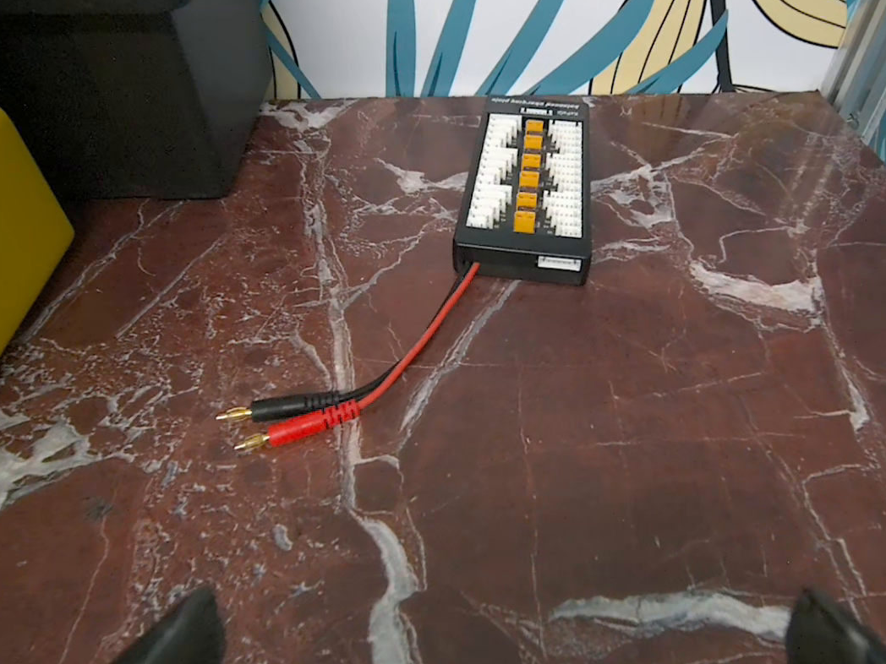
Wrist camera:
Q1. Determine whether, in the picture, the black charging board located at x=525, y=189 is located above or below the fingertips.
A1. Above.

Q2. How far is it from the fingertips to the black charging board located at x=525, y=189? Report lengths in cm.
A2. Approx. 23.3 cm.

